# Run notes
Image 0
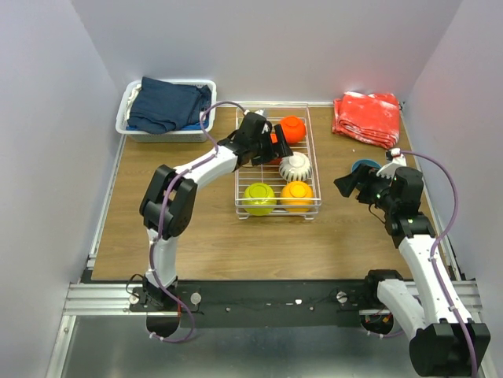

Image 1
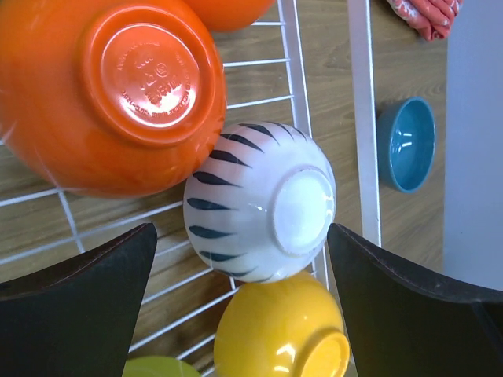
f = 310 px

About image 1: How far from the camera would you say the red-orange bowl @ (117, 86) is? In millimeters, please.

about 109 millimeters

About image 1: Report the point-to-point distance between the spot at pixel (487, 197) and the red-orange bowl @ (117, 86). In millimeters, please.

about 647 millimeters

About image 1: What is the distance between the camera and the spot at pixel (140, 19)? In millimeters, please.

about 111 millimeters

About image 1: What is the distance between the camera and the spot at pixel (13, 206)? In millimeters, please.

about 178 millimeters

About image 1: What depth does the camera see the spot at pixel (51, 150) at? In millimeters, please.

about 118 millimeters

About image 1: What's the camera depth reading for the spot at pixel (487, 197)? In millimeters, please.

about 550 millimeters

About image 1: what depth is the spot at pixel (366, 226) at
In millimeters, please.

about 225 millimeters

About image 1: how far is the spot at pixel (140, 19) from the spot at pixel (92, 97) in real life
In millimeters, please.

about 34 millimeters

